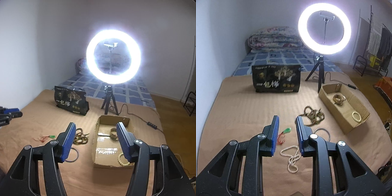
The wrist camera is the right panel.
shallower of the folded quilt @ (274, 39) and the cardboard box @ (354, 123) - The cardboard box.
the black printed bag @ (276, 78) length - 23.7cm.
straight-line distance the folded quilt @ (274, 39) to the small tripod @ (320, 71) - 83.0cm.
